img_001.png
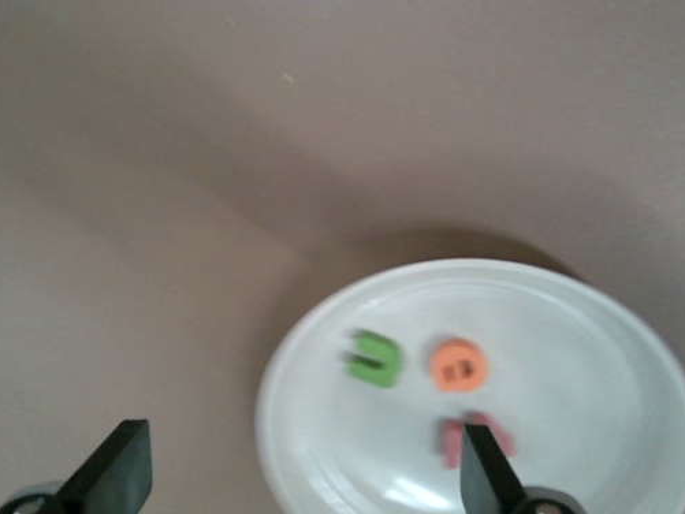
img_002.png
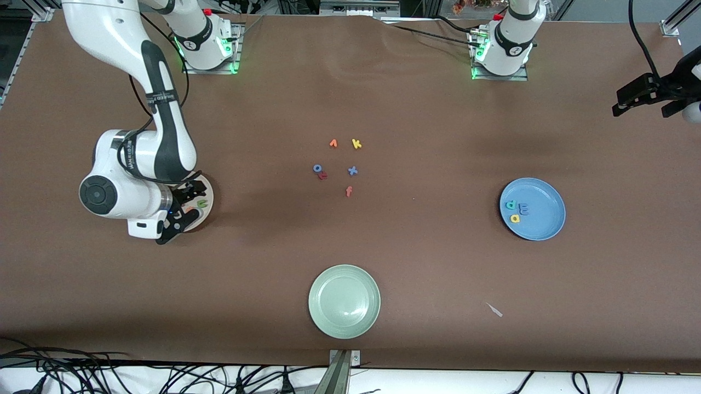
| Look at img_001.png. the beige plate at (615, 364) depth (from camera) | 234 millimetres. |
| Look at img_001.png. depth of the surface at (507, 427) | 263 millimetres. |
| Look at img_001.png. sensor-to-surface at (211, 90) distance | 232 millimetres. |
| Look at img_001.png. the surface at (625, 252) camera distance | 226 millimetres. |
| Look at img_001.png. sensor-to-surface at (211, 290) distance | 269 millimetres. |
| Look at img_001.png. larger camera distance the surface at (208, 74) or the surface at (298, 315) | The surface at (298, 315). |
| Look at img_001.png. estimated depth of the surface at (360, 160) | 231 millimetres. |
